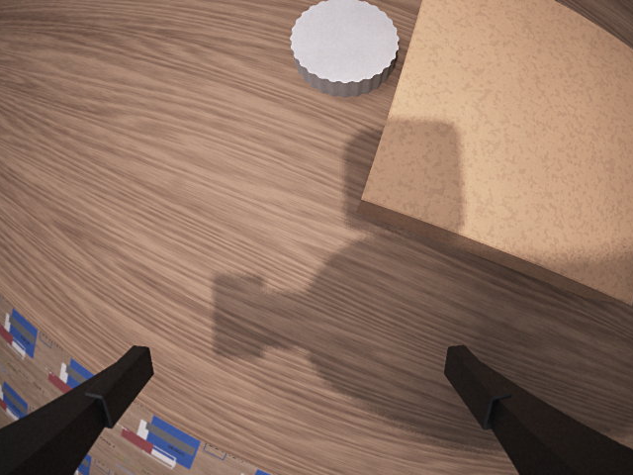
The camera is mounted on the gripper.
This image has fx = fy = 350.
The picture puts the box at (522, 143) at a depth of 0.14 metres.
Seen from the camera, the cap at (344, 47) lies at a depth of 0.17 metres.
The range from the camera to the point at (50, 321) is 0.20 metres.
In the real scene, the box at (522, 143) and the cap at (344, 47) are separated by 0.10 metres, point to point.
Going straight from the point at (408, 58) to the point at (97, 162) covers 0.20 metres.
